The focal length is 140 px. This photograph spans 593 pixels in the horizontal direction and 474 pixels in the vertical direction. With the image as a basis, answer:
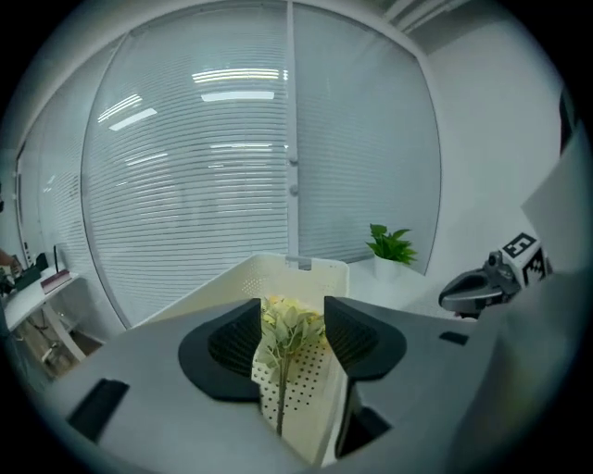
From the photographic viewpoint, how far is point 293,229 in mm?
518

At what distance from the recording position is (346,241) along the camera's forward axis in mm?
606

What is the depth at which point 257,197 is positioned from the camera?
1.536 ft

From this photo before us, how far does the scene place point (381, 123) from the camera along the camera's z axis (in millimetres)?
506

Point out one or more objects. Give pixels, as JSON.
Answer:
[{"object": "flowers", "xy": [288, 325]}]

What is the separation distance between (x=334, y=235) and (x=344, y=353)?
539 millimetres

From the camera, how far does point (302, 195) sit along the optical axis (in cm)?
51.1

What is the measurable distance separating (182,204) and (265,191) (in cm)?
30.6

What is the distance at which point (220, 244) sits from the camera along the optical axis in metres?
0.475

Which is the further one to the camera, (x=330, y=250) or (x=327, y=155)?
(x=330, y=250)

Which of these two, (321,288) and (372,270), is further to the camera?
(372,270)

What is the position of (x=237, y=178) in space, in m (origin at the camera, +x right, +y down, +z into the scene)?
(-0.199, -0.192, 0.437)

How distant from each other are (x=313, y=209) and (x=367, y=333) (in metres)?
0.507

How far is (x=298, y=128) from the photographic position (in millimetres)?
444

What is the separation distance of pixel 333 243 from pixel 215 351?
0.579 meters

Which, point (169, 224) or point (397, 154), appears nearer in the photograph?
point (169, 224)

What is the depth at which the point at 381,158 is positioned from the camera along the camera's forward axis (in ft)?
1.806

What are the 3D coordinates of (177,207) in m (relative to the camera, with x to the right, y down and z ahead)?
(-0.424, -0.095, 0.407)
